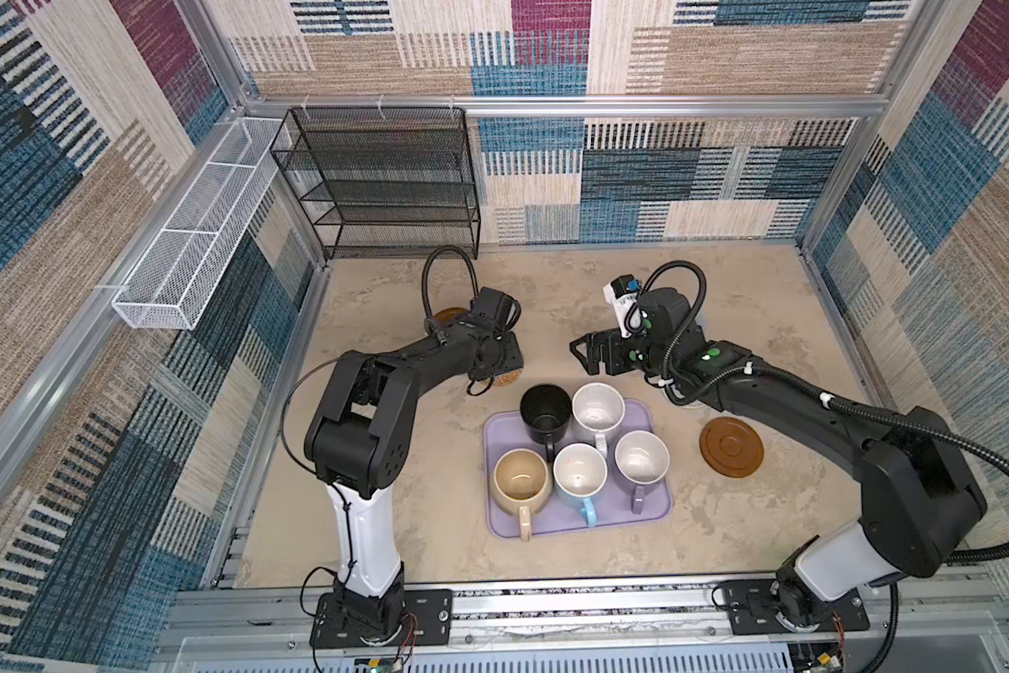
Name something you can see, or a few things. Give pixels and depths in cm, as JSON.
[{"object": "white speckled mug", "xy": [598, 408], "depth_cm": 93.9}, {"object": "black mug", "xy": [546, 413], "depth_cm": 93.1}, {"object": "brown wooden coaster", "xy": [733, 447], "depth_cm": 90.2}, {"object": "white mug lilac handle", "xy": [641, 458], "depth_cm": 88.1}, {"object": "aluminium front rail", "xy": [504, 614], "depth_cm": 76.2}, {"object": "beige mug", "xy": [521, 478], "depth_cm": 86.9}]
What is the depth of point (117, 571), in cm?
67.5
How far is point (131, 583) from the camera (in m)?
0.697
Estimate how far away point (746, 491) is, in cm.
86.7
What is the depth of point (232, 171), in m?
0.889
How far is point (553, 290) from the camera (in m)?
1.145
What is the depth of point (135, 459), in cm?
70.7
